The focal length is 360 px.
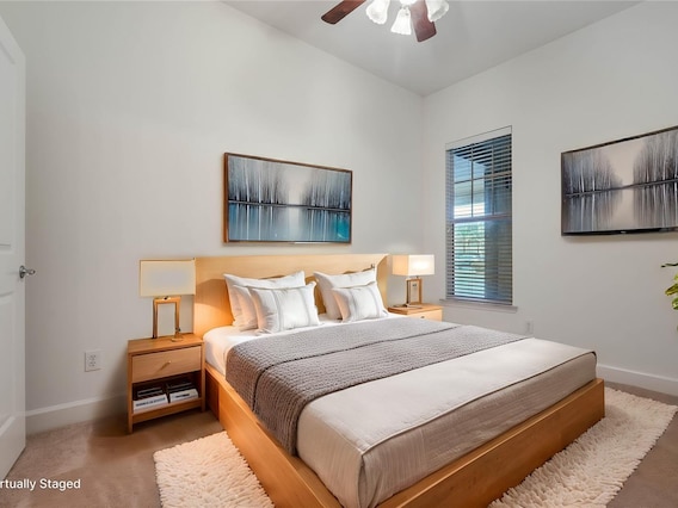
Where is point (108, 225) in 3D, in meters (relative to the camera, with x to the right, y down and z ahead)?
(-1.56, -0.19, 2.47)

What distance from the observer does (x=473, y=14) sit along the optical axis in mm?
2907

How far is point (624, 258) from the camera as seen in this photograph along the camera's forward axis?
9.20 feet

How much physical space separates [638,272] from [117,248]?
3.91 meters

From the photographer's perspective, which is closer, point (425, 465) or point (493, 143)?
point (425, 465)

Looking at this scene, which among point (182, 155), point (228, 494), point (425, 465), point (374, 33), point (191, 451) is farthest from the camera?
point (374, 33)

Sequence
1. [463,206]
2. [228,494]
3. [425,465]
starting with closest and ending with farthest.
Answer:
[425,465]
[228,494]
[463,206]

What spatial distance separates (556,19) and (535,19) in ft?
0.59

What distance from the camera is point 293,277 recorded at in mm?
2987

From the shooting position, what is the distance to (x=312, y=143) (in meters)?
3.46

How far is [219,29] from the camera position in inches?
115

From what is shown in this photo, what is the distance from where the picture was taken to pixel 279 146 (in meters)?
3.25

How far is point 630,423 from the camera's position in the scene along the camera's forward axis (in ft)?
6.94

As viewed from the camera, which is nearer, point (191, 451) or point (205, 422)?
point (191, 451)

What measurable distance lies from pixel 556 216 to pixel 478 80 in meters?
1.74

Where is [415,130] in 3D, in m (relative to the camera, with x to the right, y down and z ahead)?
(0.96, -1.52, 4.35)

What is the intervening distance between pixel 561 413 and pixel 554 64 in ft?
10.1

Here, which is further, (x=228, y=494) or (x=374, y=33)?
(x=374, y=33)

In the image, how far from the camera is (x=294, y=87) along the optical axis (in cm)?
334

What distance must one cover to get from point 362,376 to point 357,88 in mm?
3200

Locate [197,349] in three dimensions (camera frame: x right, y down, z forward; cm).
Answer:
(-94, 64, 242)

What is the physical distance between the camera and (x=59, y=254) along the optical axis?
233cm

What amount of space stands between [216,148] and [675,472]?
11.4 feet
